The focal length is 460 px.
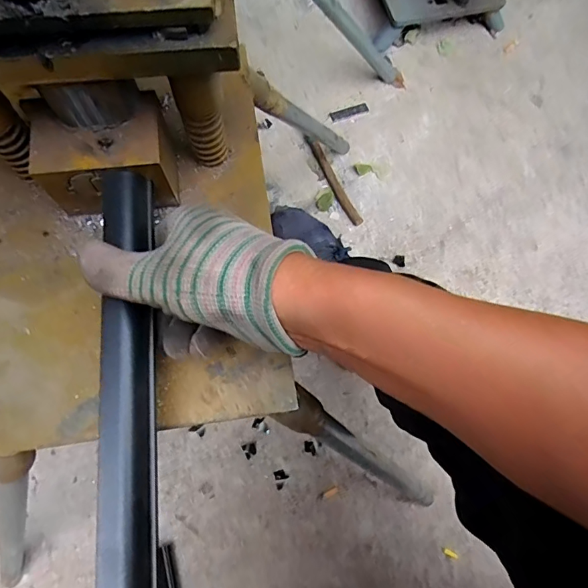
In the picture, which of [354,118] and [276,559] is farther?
[354,118]

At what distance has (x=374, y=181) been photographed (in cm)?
81.5

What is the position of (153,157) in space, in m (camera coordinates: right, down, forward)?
(-0.092, -0.090, 0.300)

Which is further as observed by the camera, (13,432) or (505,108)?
(505,108)

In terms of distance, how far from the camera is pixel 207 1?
228 mm

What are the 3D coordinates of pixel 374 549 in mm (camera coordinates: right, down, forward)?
(114, 362, 650)

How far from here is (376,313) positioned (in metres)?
0.222

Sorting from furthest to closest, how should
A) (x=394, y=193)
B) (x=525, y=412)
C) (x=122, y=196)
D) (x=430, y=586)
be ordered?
(x=394, y=193), (x=430, y=586), (x=122, y=196), (x=525, y=412)

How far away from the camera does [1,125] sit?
1.005 ft

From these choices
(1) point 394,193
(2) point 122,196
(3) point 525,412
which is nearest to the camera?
(3) point 525,412

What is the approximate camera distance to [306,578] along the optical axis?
2.074 ft

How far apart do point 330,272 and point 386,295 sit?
30 millimetres

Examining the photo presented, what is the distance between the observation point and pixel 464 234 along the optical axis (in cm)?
79.0

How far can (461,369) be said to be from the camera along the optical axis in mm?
219

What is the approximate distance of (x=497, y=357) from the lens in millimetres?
217

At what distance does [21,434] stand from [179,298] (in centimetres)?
16.9

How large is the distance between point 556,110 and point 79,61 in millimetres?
918

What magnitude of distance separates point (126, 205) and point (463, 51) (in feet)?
2.839

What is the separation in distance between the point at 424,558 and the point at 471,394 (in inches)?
21.58

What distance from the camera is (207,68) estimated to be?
25.5cm

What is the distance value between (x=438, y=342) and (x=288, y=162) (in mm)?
661

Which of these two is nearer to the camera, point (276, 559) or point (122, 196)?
point (122, 196)

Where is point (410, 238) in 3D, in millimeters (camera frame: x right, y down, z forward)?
(200, -96, 787)
